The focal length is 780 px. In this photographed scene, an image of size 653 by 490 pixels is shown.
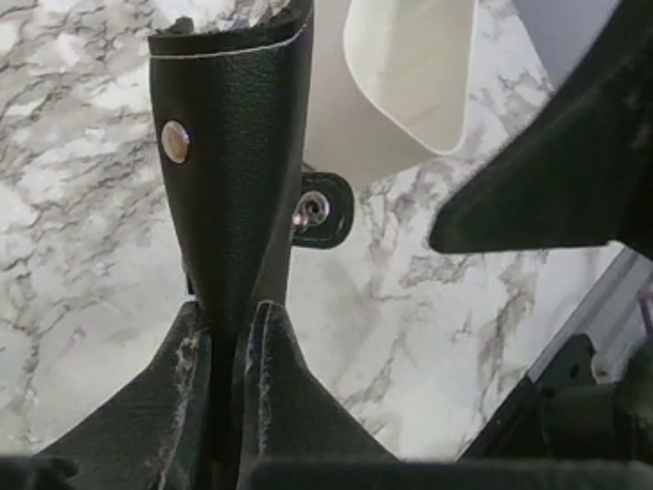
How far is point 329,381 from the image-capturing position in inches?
17.50

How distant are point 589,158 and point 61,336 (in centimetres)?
23.2

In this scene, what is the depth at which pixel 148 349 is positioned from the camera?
0.367m

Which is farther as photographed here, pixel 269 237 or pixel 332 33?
pixel 332 33

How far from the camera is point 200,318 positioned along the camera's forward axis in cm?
12.8

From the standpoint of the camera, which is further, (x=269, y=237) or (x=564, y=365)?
(x=564, y=365)

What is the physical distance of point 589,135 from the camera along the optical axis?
220 mm

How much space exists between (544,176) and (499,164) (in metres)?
0.015

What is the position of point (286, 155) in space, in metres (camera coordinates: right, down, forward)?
(-0.006, -0.014, 0.121)

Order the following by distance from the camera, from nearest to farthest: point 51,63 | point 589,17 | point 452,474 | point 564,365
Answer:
point 452,474 < point 51,63 < point 564,365 < point 589,17

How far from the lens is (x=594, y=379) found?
64.2 centimetres

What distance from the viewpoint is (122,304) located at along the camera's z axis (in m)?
0.363

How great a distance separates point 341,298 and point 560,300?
10.10 inches

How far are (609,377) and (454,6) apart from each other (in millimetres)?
335

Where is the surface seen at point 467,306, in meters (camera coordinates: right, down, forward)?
(0.098, 0.043, 0.557)

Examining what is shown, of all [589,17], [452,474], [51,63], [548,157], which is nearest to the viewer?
[452,474]

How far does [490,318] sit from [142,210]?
0.292 m

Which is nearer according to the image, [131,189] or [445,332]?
[131,189]

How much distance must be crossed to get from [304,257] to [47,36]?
0.606 feet

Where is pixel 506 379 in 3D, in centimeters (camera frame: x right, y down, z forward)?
(12.8, 9.6, 56.9)

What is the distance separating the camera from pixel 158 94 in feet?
0.383

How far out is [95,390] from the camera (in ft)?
1.124

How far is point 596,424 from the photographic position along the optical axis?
1.751 ft
